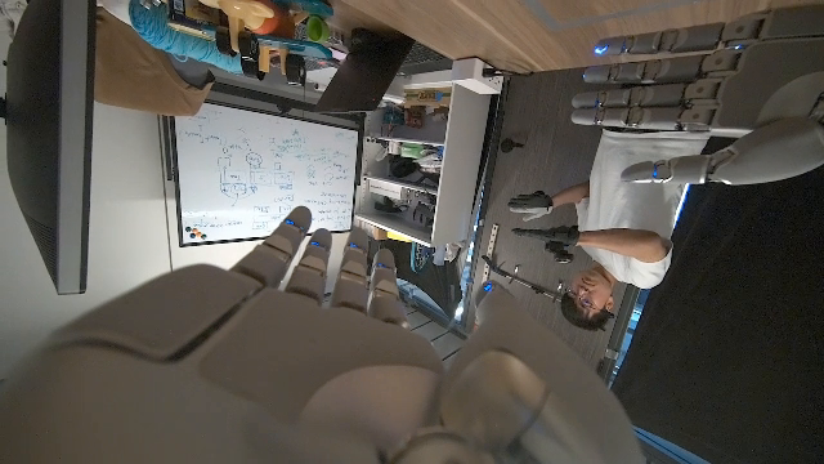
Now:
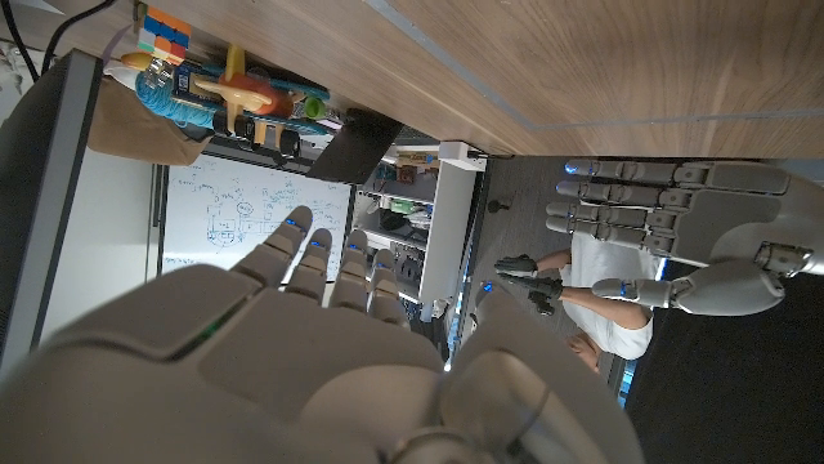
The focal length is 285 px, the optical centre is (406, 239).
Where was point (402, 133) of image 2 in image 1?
[411, 55]
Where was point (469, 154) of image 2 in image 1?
[484, 72]
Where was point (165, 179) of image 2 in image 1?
[172, 130]
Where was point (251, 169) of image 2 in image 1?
[256, 117]
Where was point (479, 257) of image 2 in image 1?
[491, 200]
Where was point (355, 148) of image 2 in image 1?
[363, 73]
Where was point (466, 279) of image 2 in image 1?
[478, 223]
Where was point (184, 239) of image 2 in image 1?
[199, 193]
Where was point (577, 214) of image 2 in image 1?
[606, 101]
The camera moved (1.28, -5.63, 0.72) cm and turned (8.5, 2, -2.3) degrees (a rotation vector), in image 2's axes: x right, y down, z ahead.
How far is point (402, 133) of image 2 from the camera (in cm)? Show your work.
Same point in image 1: (411, 55)
Lens distortion: small, but non-square pixels can throw off triangulation
Depth by eye ~ 84.6 cm
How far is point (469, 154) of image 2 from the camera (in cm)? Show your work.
Same point in image 1: (484, 72)
Lens distortion: small, but non-square pixels can throw off triangulation
Depth by eye ~ 73.1 cm
